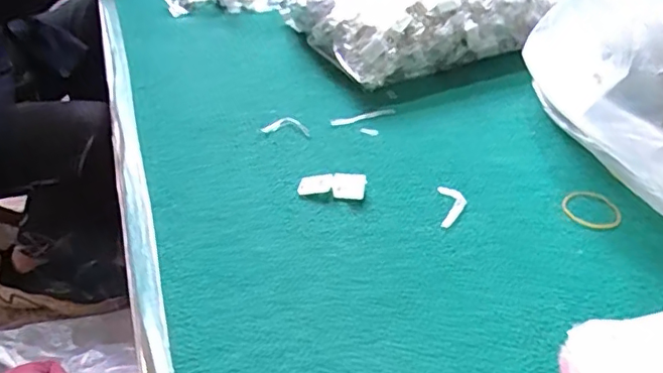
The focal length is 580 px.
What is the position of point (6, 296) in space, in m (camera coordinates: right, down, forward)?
(-0.620, 0.210, 1.099)

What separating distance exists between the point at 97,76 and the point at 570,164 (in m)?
0.74

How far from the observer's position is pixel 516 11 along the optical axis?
2.128 ft

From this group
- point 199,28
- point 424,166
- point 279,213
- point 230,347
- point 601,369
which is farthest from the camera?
point 199,28

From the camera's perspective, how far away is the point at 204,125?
58.4 centimetres

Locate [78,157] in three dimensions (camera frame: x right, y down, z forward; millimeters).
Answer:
(-371, -42, 844)

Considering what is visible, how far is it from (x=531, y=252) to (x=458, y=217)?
61 mm

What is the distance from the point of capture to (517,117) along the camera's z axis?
578 mm

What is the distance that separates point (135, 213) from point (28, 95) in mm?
644

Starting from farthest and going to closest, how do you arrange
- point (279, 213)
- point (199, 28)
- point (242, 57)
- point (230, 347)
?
point (199, 28)
point (242, 57)
point (279, 213)
point (230, 347)

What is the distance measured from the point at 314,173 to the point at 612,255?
0.807ft

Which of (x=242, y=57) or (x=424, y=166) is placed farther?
(x=242, y=57)

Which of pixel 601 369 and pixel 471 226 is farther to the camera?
pixel 471 226

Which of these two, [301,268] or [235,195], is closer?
[301,268]

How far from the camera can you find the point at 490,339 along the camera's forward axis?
361 millimetres

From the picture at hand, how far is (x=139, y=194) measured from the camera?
499 millimetres

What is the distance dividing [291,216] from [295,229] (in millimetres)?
15

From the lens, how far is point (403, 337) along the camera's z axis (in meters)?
0.36

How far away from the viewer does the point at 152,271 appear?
1.367 feet

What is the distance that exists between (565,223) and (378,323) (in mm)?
179

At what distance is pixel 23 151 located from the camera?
0.84 meters

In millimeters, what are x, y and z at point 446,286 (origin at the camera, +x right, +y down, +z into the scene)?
(80, 69, 398)

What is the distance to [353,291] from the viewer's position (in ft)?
1.29
